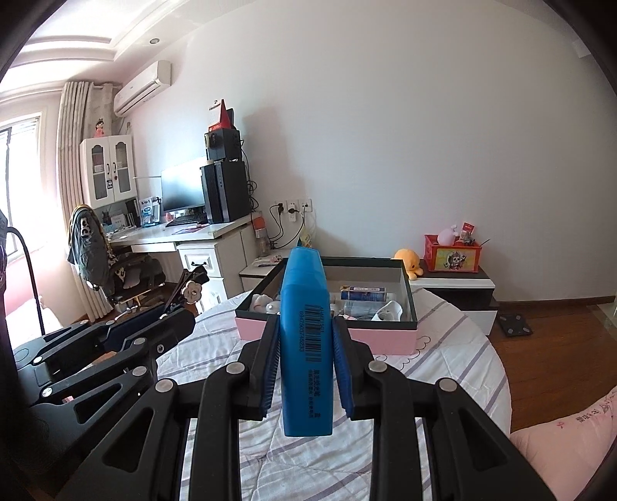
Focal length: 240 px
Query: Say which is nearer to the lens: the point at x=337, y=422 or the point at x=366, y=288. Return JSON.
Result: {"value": "point at x=337, y=422"}
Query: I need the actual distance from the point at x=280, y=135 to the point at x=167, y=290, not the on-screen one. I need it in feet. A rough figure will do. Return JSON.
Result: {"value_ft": 6}
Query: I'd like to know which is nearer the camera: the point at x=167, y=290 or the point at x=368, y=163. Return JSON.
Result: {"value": "point at x=368, y=163"}
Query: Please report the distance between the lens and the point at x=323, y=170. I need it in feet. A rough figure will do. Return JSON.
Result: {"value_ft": 5}
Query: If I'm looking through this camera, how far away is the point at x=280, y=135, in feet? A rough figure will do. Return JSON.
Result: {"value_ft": 5}
